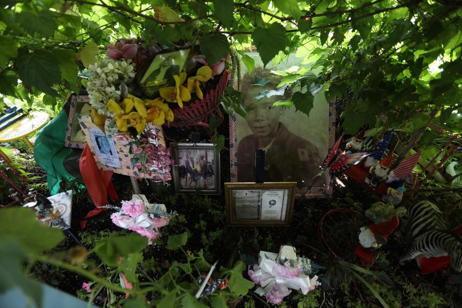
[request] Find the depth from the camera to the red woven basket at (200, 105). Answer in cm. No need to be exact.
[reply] 111 cm
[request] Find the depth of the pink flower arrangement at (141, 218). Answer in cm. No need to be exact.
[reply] 133 cm
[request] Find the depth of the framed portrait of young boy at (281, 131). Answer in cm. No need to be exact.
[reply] 175 cm
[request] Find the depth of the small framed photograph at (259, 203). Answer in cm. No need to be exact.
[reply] 155 cm
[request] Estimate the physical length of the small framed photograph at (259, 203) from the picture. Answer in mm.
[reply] 341 mm
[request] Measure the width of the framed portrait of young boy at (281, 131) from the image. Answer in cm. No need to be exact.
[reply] 63 cm
